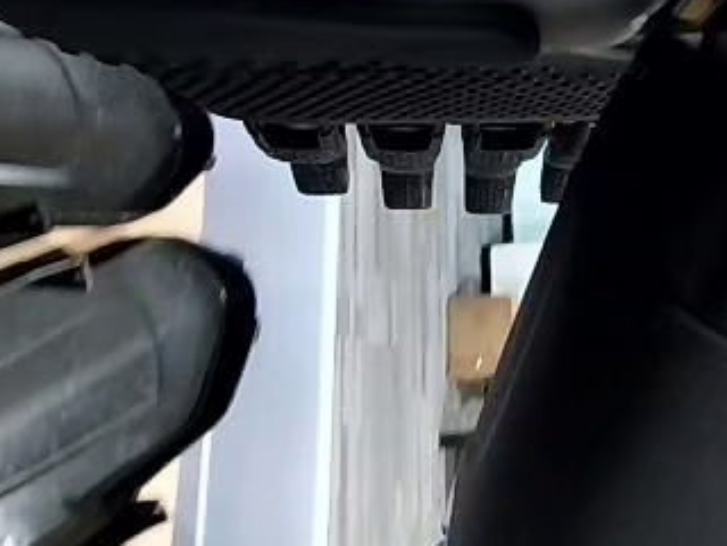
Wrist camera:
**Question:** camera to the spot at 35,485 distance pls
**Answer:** 12.0 in.

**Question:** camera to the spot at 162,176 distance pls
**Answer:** 15.0 in.

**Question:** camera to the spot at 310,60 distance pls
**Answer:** 2.5 in.

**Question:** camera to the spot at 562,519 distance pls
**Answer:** 2.3 in.

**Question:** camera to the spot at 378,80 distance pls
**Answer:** 3.2 in.

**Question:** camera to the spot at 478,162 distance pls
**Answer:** 5.9 in.

